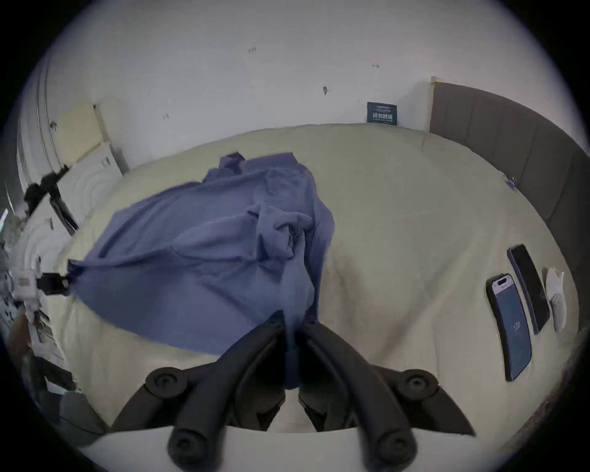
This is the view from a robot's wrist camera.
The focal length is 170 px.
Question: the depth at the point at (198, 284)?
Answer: 0.181m

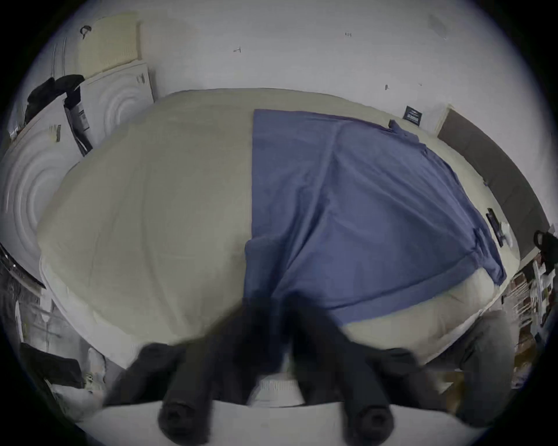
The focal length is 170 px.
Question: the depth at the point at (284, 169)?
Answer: 0.222m

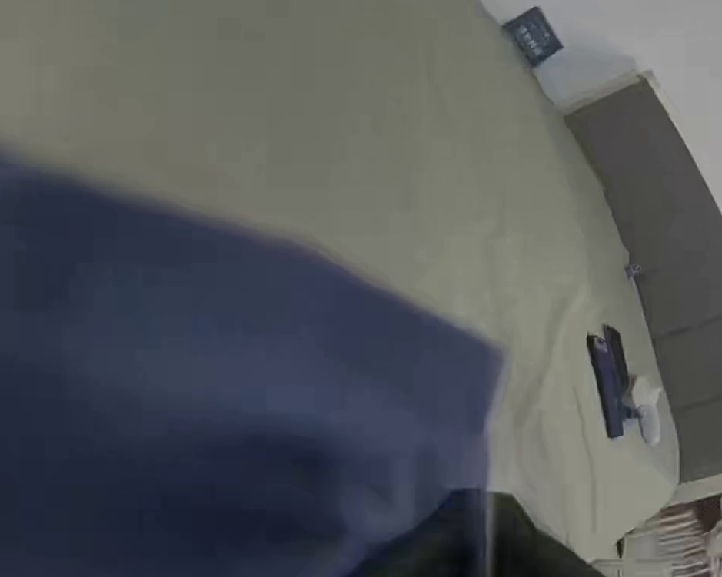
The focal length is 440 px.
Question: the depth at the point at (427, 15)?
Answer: 0.489m

